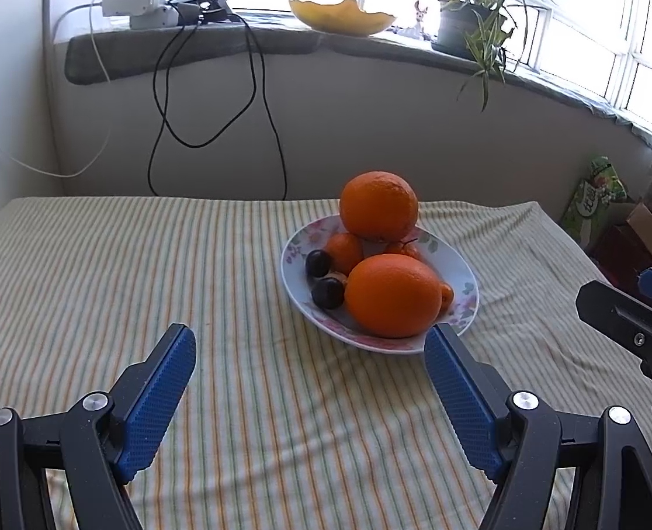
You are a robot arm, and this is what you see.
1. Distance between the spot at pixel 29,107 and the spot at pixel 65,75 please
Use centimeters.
Approx. 8.1 cm
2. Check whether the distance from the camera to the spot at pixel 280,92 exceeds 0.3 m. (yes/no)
Yes
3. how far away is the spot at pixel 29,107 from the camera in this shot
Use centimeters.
Approx. 37.4 cm
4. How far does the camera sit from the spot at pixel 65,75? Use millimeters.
Approx. 400 mm
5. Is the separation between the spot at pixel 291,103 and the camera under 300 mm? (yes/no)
No
